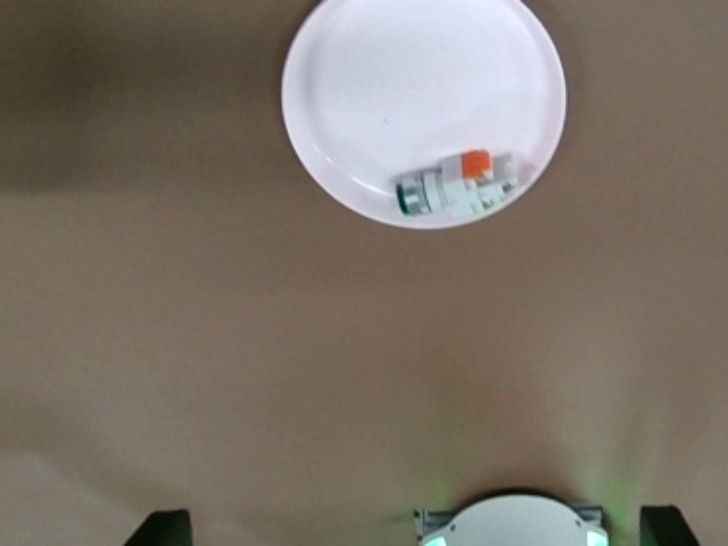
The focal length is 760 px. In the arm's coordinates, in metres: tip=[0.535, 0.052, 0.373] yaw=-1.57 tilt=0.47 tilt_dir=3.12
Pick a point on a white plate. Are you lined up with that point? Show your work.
White plate: at (419, 65)
Going straight down, the gripper lands at: (446, 11)
Offset right in the image ≈ -0.018 m
Offset up in the image ≈ -0.036 m
Image right, in the arm's axes = (cos(yaw), sin(yaw)) = (cos(-1.57), sin(-1.57)) = (0.001, -1.000)
Image up, in the arm's axes = (-sin(yaw), cos(yaw)) = (1.000, 0.001)
Move = offset right · image right + offset up · image up = -0.018 · (0.001, -1.000) + (-0.036) · (1.000, 0.001) = (-0.036, 0.018) m
New position = tip + move = (0.535, 0.052) + (-0.036, 0.018) = (0.499, 0.070) m
Length of the move = √((-0.036)² + 0.018²) = 0.040 m
Lined up (within 0.02 m)? 0.040 ≥ 0.02, so no
